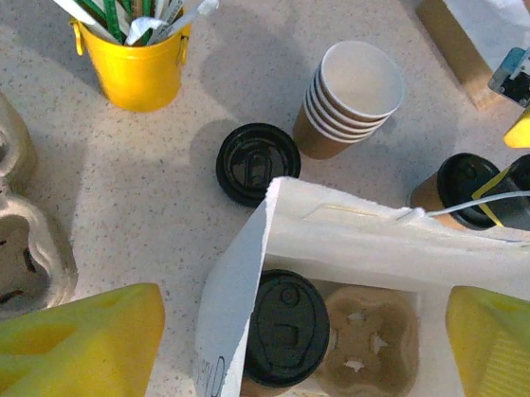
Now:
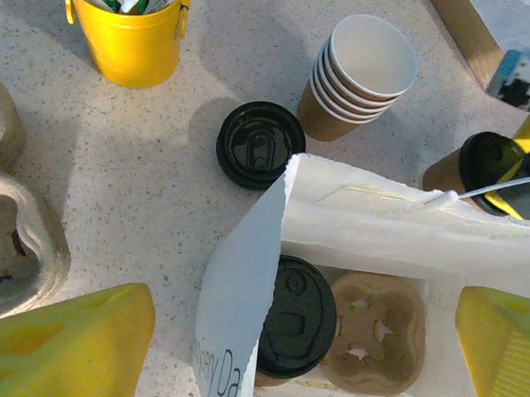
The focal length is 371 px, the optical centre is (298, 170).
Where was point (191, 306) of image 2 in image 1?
[191, 320]
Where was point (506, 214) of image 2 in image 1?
[492, 228]
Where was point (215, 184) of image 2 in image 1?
[215, 202]
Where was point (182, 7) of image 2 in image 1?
[183, 37]
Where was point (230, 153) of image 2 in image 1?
[229, 172]
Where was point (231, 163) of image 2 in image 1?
[230, 182]
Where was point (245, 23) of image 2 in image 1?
[243, 48]
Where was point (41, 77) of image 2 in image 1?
[52, 103]
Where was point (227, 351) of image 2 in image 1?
[220, 358]
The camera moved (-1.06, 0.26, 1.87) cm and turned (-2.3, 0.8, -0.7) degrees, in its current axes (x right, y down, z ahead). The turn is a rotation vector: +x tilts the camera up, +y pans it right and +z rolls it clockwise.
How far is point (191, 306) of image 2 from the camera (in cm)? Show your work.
Same point in image 1: (191, 320)
Lens distortion: small
Without the rotation = (191, 320) rotated by (2.3, -0.8, 0.7) degrees = (185, 302)
Disparity in x = 185 - 191 = -6 px, too small to triangulate
Depth: about 35.2 cm
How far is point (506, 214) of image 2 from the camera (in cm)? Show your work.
Same point in image 1: (492, 228)
Lens distortion: small
Without the rotation = (492, 228) rotated by (2.3, -0.8, 0.7) degrees = (484, 215)
Disparity in x = 484 - 506 = -22 px
Pixels from centre = 484 - 298 = 186 px
Depth = (focal length * move right - pixels from centre * move ahead) / disparity = (371 * (-1.06) - 186 * 1.87) / (-22) = (-393.26 - 347.82) / (-22) = -741.08 / (-22) = 33.7 cm
